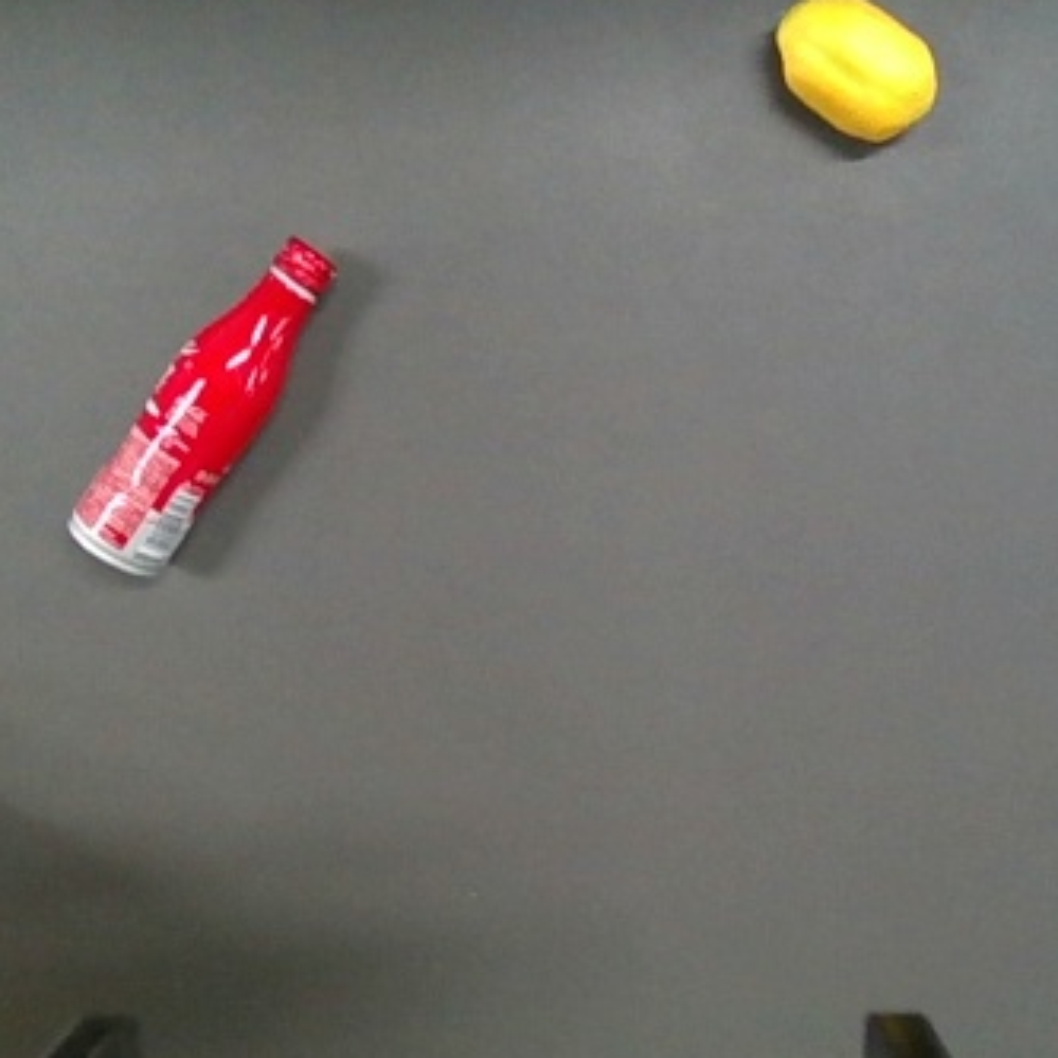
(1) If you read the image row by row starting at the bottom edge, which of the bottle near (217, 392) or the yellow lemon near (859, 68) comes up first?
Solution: the bottle
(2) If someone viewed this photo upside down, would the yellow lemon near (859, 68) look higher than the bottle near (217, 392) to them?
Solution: no
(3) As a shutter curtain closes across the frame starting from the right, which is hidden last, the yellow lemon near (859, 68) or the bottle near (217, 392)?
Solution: the bottle
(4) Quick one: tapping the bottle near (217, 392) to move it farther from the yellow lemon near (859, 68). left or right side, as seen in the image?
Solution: right
